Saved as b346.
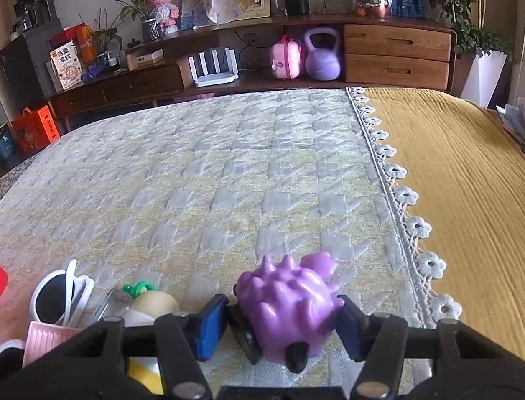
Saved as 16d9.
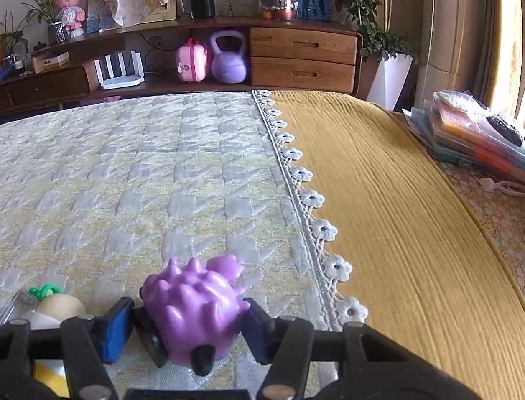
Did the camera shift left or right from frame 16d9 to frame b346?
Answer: left
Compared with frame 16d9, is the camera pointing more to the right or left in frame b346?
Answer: left
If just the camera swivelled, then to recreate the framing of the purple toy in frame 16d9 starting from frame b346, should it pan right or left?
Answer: right
